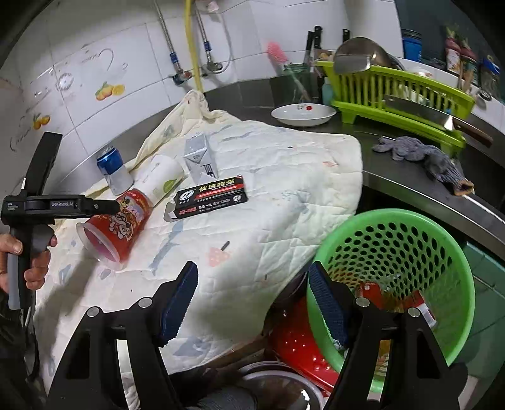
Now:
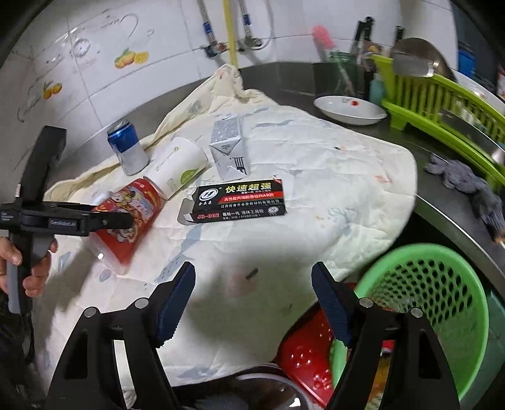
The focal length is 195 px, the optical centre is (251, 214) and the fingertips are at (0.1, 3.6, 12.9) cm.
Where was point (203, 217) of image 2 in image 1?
[184, 213]
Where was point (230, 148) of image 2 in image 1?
[200, 157]
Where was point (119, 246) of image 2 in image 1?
[119, 242]
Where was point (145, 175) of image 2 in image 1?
[134, 187]
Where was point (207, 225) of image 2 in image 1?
[187, 218]
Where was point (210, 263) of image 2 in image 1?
[192, 244]
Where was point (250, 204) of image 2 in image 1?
[218, 196]
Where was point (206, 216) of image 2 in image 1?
[186, 211]
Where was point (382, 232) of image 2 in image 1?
[340, 208]
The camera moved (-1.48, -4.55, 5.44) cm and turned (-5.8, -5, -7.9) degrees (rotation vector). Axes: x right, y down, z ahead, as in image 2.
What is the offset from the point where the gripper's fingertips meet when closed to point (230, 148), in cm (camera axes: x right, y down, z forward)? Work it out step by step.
In image 1: (200, 157)
Lens distortion: too large to triangulate
Depth ≈ 23.5 cm
Right of the camera ≈ -2.6 cm
Down from the camera ≈ -8.4 cm
Offset = (right, down, depth) - fingertips = (-2.6, -8.4, 23.5) - (0.1, 3.6, 12.9) = (-2.7, -12.0, 10.6) cm
Would closing now pinch that exact spot? no
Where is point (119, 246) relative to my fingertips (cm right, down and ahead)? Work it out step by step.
In image 1: (119, 242)
Lens distortion: too large to triangulate
Depth ≈ 18.0 cm
Right of the camera ≈ -14.8 cm
Down from the camera ≈ 3.5 cm
Offset = (right, down, depth) - fingertips = (-14.8, 3.5, 18.0) - (0.1, 3.6, 12.9) = (-14.9, -0.1, 5.1) cm
Would closing now pinch that exact spot? no
